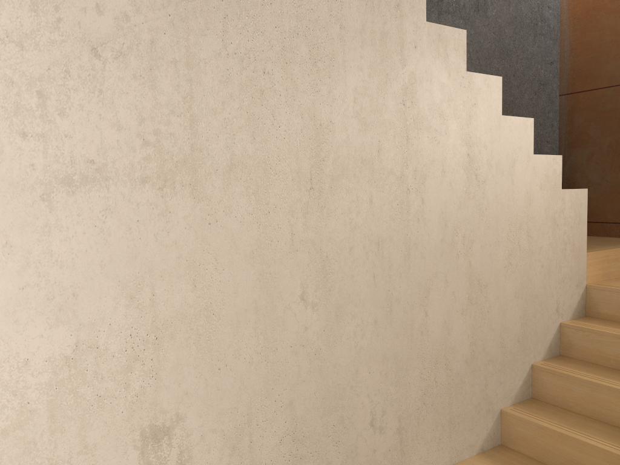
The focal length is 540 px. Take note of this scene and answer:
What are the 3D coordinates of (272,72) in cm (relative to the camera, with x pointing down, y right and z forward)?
(-56, -13, 187)

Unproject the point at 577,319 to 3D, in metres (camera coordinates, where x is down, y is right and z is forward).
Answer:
(0.48, 1.47, 2.96)

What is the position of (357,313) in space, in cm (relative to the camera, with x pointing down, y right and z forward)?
(32, 19, 213)

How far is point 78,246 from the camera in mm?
1550

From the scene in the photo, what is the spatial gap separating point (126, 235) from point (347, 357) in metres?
0.99

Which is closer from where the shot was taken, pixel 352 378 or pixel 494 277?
pixel 352 378

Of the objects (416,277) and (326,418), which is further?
(416,277)

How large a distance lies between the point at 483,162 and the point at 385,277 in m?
0.77

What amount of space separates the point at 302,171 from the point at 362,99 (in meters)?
0.40

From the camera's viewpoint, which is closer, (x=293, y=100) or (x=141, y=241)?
(x=141, y=241)

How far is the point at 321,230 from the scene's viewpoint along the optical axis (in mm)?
2017

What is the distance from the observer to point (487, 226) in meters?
2.54

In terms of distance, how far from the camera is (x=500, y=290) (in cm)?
262

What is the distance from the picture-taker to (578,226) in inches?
117

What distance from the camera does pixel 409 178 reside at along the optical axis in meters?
2.25

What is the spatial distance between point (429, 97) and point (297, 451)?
1529 mm

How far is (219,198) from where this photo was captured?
178 centimetres

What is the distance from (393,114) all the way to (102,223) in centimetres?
121

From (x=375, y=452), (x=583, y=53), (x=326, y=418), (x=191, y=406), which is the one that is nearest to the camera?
(x=191, y=406)

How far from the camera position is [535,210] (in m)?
2.74

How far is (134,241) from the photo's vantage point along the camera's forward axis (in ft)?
5.37

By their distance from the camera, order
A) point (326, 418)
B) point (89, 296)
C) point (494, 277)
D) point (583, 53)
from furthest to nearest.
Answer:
point (583, 53) > point (494, 277) > point (326, 418) > point (89, 296)

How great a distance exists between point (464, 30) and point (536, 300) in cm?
140
